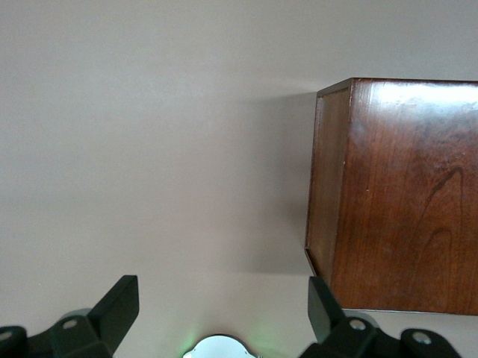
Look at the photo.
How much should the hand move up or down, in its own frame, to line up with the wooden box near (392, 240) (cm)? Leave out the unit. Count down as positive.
4.6
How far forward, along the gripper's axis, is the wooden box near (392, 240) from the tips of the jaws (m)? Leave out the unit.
0.254
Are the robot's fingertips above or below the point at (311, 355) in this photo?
above
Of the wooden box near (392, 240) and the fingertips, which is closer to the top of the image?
the wooden box near (392, 240)
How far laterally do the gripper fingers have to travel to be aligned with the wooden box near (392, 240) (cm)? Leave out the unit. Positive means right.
23.1
